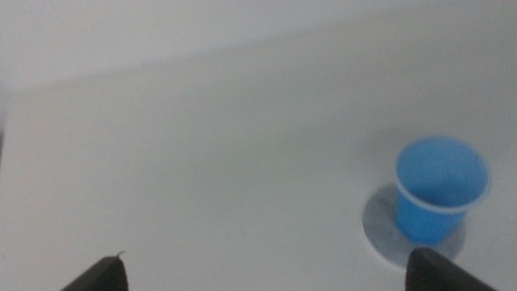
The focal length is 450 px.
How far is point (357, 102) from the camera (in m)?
0.521
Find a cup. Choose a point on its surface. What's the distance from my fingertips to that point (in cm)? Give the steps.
Where the fingertips would meet: pixel (271, 280), depth ≈ 11.9 cm
Cup: pixel (444, 180), depth ≈ 38.4 cm
Forward = object depth − fingertip depth = 38.4 − 11.9 = 26.5 cm
Right of the fingertips ≈ 15.3 cm
Down from the fingertips ≈ -2.1 cm
Total distance = √(forward² + right² + down²) = √(26.5² + 15.3² + (-2.1)²) = 30.7 cm
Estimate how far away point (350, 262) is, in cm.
40.2
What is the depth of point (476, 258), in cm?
39.1
